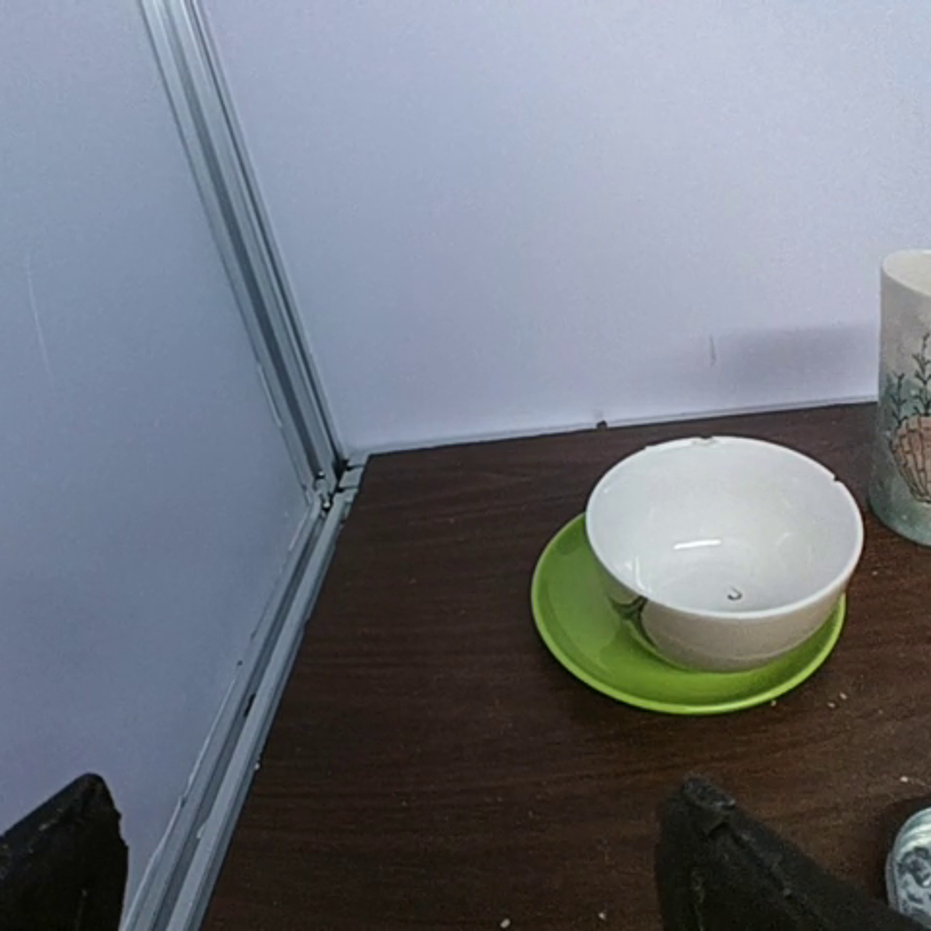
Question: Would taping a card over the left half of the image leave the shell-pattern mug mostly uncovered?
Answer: yes

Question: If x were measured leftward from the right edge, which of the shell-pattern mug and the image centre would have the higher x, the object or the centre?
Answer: the centre

